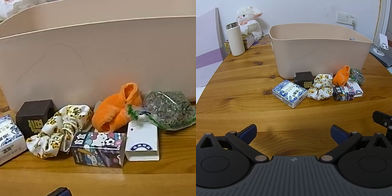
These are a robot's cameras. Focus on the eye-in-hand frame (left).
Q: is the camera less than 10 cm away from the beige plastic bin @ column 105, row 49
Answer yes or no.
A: No.
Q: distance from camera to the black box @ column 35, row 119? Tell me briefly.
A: 29.7 cm.
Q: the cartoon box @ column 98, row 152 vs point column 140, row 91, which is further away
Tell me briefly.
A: It would be point column 140, row 91.
